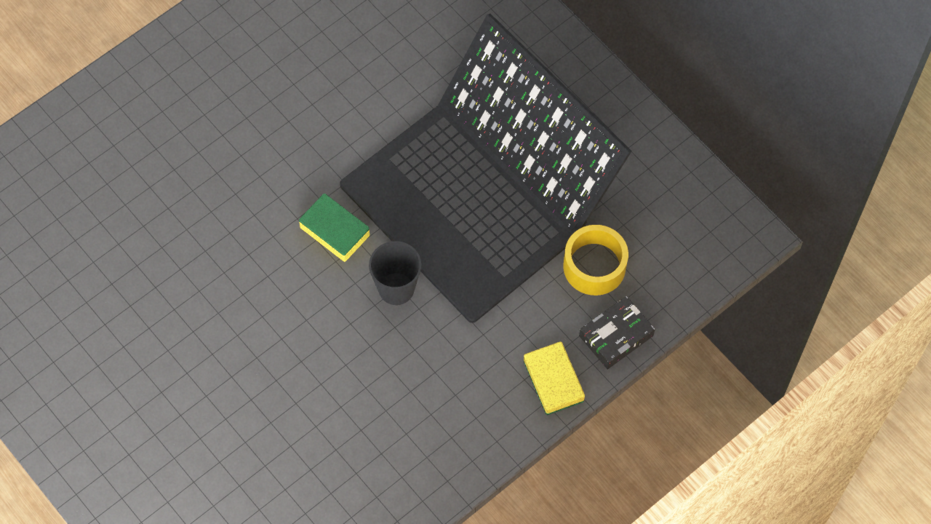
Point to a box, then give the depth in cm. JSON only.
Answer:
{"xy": [617, 332], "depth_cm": 301.4}

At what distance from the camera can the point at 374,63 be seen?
3229 millimetres

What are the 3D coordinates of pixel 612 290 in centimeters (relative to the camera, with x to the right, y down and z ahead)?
(21.9, 4.3, 307.2)

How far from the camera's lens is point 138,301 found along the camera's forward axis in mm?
3059

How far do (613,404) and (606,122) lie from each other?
0.910m

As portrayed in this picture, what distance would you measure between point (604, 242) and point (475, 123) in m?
0.273

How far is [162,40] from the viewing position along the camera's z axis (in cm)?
324.3

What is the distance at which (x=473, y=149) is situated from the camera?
3154mm

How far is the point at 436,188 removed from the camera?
3126 mm

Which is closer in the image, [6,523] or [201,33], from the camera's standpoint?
[201,33]

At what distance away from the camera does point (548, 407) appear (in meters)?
2.970

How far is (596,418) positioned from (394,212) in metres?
0.980

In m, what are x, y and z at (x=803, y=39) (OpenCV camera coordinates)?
(0.487, -0.320, 2.962)

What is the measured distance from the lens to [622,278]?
121.01 inches

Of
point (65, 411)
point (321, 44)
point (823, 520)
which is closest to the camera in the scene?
point (65, 411)

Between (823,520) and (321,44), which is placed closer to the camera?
(321,44)

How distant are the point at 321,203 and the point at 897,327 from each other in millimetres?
895

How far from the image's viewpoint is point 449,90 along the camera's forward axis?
3.164 metres
